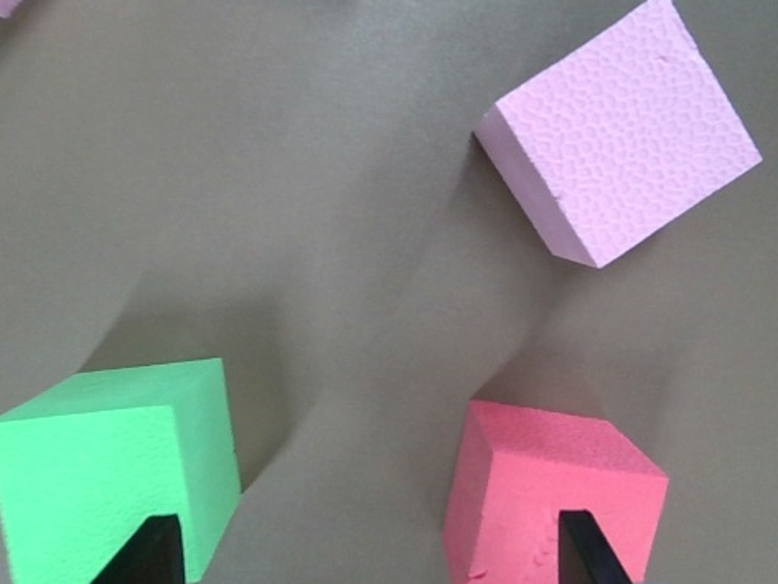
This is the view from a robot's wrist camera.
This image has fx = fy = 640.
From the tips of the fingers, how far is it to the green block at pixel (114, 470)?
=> Roughly 3.6 in.
